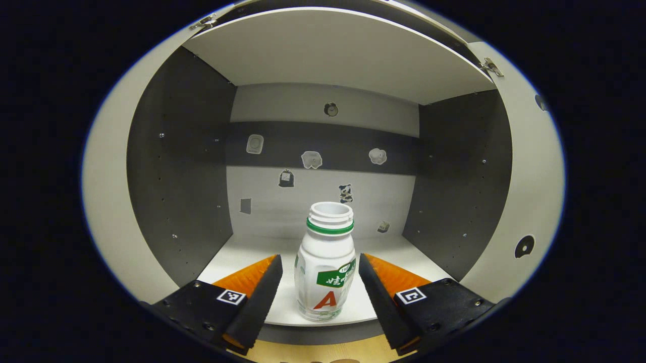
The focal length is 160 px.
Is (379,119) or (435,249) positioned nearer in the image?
(435,249)

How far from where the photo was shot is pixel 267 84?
0.304 m

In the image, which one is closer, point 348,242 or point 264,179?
point 348,242

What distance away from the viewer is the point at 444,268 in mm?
227

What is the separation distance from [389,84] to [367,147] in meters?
0.184

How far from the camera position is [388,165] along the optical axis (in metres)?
0.379

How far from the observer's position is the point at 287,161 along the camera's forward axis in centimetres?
35.1

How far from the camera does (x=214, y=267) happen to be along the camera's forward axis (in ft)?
0.752

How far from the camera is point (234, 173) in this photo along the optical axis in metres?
0.340

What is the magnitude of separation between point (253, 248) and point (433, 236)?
0.430 metres

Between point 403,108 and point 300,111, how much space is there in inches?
10.76

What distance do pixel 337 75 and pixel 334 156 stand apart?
0.690 feet

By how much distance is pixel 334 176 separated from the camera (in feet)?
1.215

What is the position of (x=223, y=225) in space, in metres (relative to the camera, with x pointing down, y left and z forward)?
(0.112, 0.238, 0.325)

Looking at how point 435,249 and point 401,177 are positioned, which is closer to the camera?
point 435,249

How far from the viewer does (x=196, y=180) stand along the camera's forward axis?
219 millimetres

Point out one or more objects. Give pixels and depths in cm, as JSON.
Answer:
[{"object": "cabinet shelf", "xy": [242, 252], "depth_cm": 31.0}, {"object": "white bottle", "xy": [325, 262], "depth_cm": 11.3}]

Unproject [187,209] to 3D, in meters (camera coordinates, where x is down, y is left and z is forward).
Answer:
(0.047, 0.221, 0.194)
